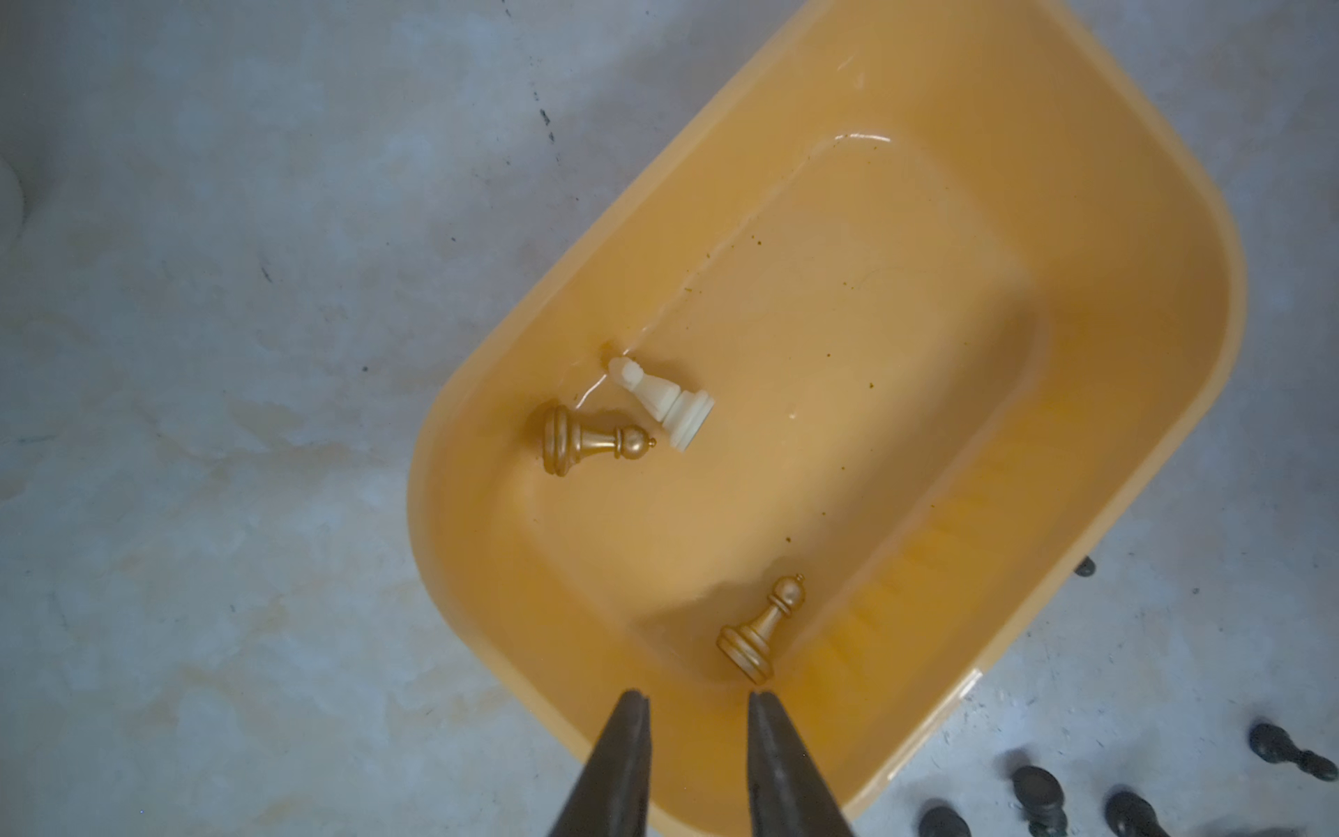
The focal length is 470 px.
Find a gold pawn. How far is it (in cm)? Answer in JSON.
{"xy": [741, 640], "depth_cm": 18.6}
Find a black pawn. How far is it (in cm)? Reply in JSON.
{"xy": [1039, 792], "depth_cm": 19.2}
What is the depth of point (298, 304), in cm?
18.6
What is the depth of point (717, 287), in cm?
19.2
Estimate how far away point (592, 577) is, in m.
0.188
